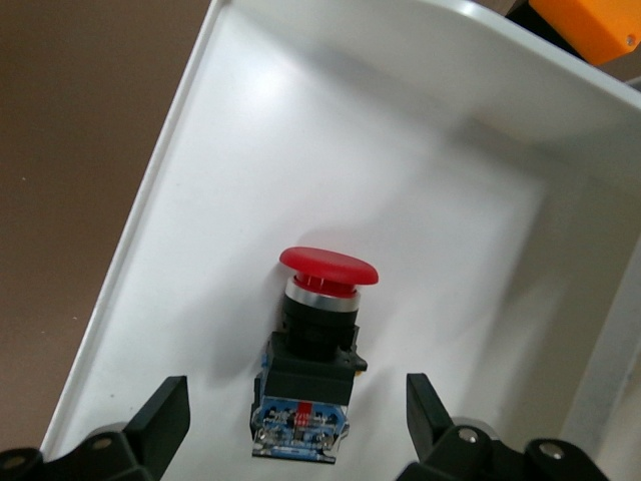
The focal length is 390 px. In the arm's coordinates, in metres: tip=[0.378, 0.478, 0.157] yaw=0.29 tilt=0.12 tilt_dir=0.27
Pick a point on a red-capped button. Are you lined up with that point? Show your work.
Red-capped button: at (312, 342)
Spot straight below the gripper: (297, 383)
Offset right in the image ≈ 0.005 m
Offset up in the image ≈ 0.025 m
Image right, in the arm's axes = (cos(yaw), sin(yaw)) = (cos(0.29), sin(0.29)) = (0.958, 0.286)
Image up, in the arm's axes = (-sin(yaw), cos(yaw)) = (-0.286, 0.958)
Move = offset right × image right + offset up × image up = 0.005 × (0.958, 0.286) + 0.025 × (-0.286, 0.958) = (-0.002, 0.025) m
Goal = tip + move = (0.378, 0.478) + (-0.002, 0.025) = (0.376, 0.503) m
Length of the move = √((-0.002)² + 0.025²) = 0.025 m
Lined up (within 0.02 m)? 0.025 ≥ 0.02, so no
